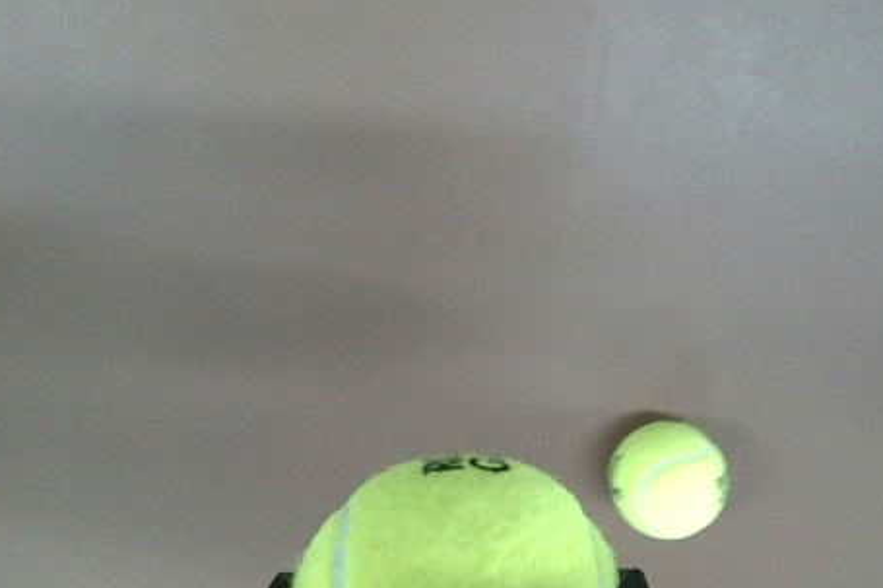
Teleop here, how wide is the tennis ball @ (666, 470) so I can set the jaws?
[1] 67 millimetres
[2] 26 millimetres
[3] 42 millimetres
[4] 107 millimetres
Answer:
[1] 67 millimetres
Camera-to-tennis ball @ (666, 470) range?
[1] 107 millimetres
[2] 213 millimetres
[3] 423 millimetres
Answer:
[3] 423 millimetres
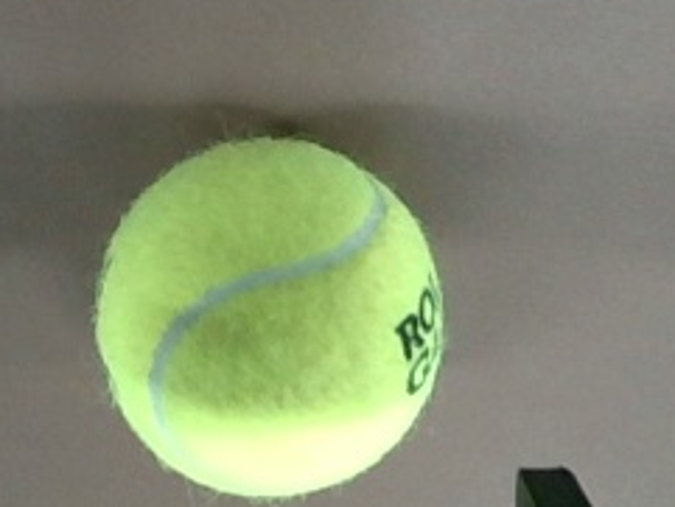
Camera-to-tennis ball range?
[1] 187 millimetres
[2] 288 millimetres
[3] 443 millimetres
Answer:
[1] 187 millimetres
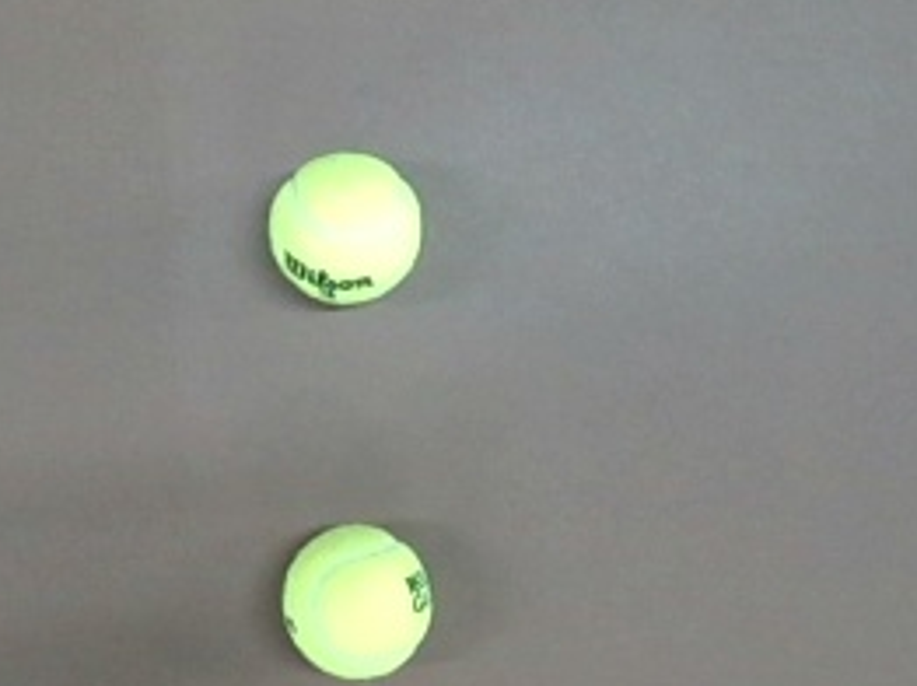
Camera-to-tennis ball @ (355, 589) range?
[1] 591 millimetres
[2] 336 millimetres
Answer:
[1] 591 millimetres
